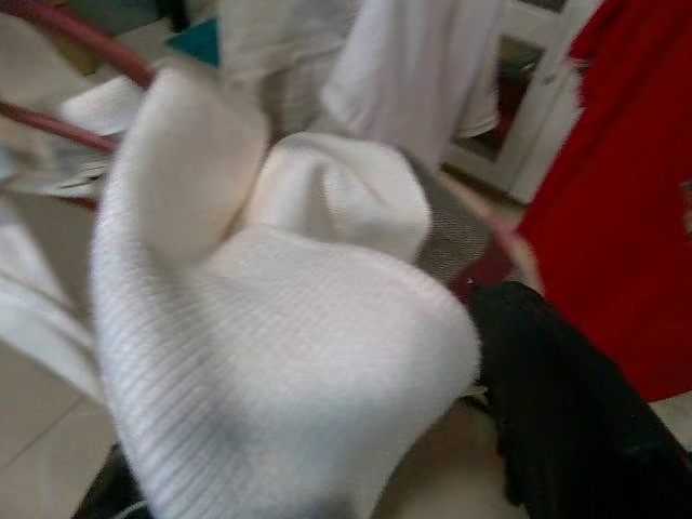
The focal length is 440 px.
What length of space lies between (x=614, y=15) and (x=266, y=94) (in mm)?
392

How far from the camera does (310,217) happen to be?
0.083 meters

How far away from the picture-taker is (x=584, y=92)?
51.9 cm

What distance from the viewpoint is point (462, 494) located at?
2.740ft

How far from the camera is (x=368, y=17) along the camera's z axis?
0.322 meters

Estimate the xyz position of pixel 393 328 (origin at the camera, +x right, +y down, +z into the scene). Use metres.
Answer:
(0.007, 0.010, 0.061)

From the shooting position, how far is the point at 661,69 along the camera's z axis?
42.7cm

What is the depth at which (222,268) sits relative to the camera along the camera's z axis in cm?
6.4

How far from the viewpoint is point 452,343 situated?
6.6cm

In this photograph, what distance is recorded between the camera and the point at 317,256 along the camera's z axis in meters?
0.069

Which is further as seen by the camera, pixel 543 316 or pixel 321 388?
pixel 543 316

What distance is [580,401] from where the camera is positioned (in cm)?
6.5

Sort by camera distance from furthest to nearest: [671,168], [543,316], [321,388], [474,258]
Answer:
[671,168]
[474,258]
[543,316]
[321,388]

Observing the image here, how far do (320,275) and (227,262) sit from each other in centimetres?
1.4

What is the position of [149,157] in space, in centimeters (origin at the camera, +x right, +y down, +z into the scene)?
(-2.8, -1.4, 6.3)

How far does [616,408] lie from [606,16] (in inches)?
22.53

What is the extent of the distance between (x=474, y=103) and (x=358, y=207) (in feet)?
1.870

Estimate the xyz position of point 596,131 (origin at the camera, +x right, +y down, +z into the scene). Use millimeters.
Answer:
(296, -147, 503)

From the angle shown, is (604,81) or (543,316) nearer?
(543,316)

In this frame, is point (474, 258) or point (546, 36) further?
point (546, 36)

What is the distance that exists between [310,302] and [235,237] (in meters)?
0.020

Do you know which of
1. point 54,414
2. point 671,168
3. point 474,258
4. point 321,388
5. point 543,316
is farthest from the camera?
point 54,414

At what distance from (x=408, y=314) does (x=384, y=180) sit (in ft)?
0.165
